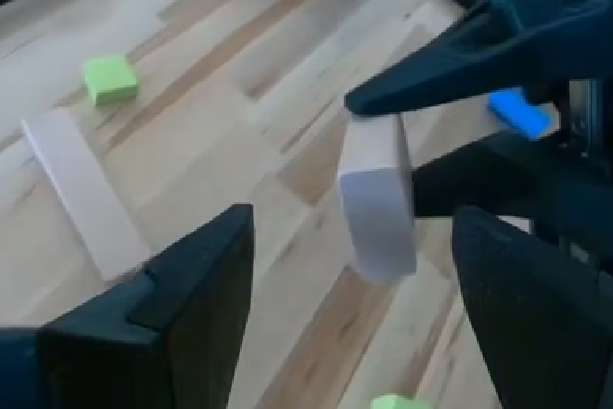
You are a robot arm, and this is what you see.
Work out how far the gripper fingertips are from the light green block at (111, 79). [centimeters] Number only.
31.1
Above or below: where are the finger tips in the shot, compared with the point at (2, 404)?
above
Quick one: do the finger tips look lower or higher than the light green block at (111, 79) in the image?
lower
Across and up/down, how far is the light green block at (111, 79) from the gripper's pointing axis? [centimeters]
left by 16.0, down by 2.8
